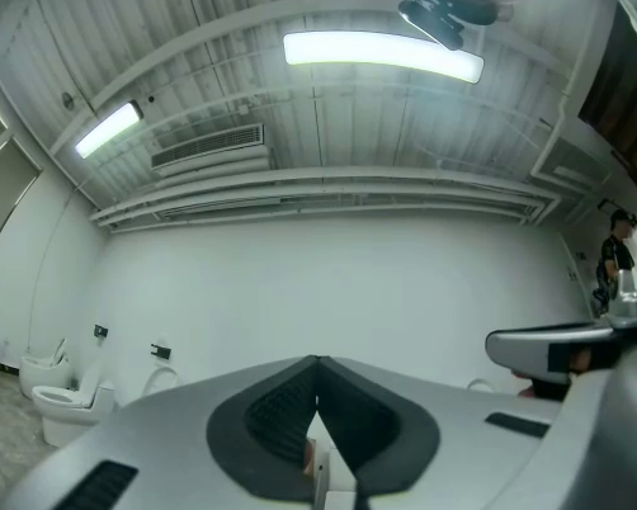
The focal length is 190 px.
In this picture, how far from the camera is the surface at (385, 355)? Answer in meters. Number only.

1.16

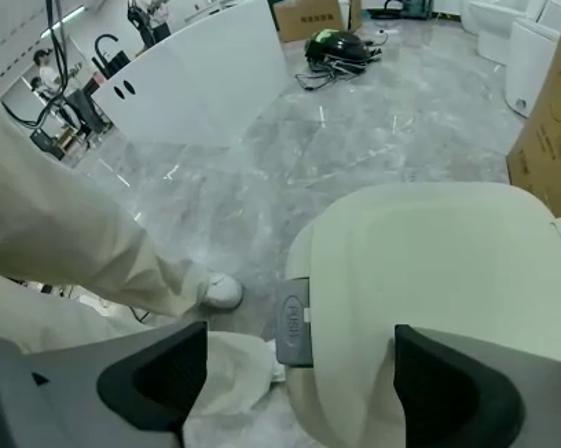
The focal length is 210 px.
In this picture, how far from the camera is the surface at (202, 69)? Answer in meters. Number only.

0.74

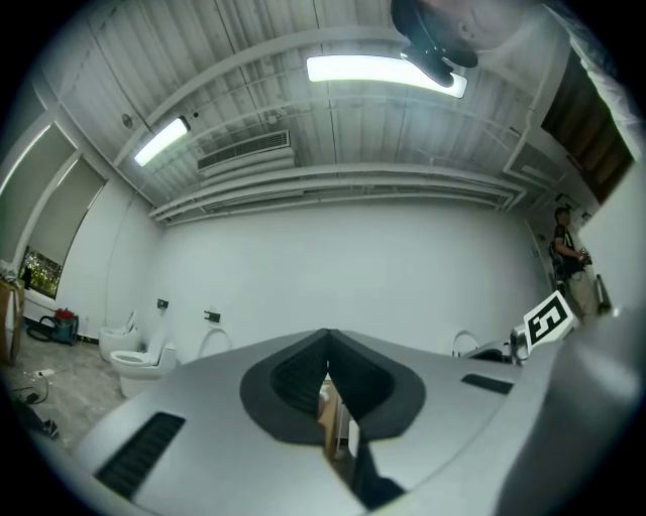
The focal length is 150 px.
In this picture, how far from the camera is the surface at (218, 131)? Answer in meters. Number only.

1.20

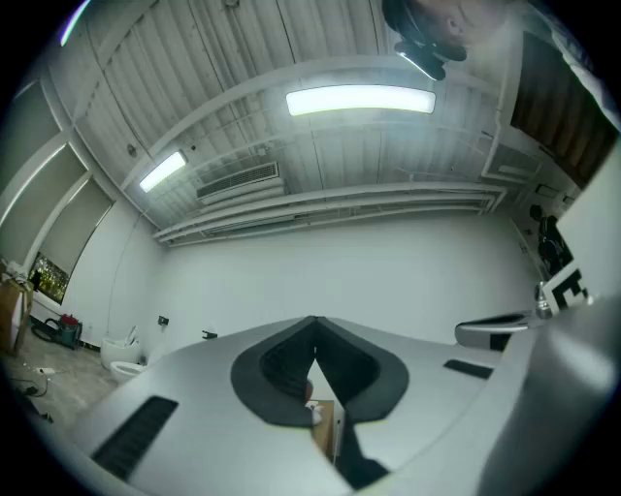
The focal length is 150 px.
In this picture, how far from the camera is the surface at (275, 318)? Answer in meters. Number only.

1.33

